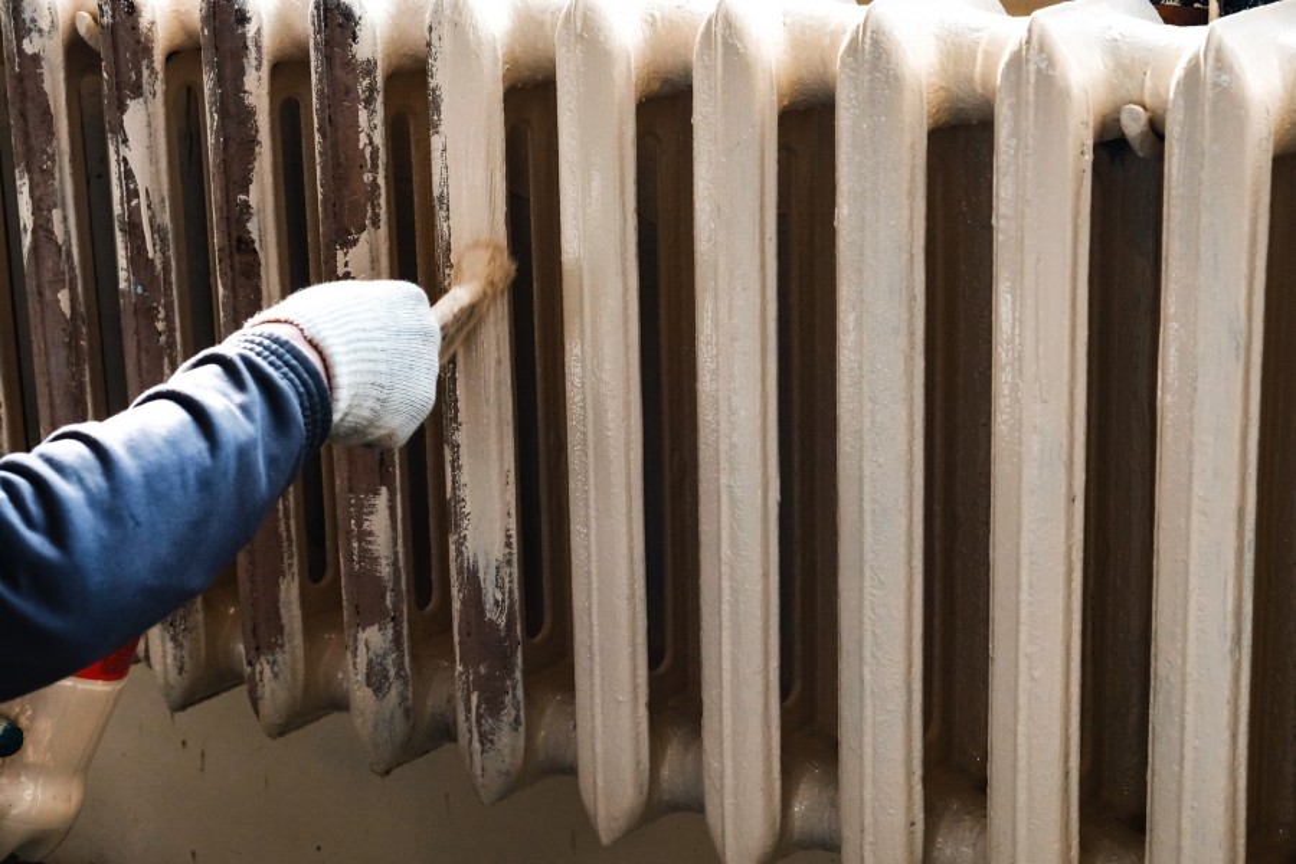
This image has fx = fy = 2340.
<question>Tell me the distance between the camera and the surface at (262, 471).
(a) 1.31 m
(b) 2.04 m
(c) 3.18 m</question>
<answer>a</answer>
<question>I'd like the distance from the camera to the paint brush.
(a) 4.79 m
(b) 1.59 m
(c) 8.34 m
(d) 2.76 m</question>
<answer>b</answer>
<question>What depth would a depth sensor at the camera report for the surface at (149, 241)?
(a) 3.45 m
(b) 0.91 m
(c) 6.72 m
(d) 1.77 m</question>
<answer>d</answer>
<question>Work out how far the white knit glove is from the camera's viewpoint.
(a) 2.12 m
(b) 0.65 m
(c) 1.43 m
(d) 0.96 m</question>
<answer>c</answer>
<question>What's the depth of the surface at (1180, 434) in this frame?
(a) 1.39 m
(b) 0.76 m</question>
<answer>a</answer>
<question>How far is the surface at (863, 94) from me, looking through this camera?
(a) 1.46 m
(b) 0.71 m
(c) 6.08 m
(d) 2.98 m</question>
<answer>a</answer>
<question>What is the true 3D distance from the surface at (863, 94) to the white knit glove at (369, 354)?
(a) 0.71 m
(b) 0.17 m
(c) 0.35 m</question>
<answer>c</answer>
